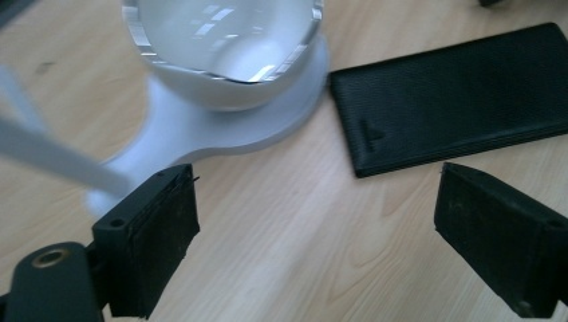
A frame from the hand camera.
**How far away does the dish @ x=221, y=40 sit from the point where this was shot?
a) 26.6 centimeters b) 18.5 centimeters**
a

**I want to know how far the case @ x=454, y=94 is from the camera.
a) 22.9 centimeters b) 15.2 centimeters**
a

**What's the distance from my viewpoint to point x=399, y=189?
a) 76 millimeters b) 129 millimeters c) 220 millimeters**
c

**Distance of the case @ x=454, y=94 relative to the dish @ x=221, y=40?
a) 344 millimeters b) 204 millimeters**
b

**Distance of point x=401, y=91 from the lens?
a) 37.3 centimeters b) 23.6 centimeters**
b

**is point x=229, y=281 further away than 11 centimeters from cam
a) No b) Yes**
b

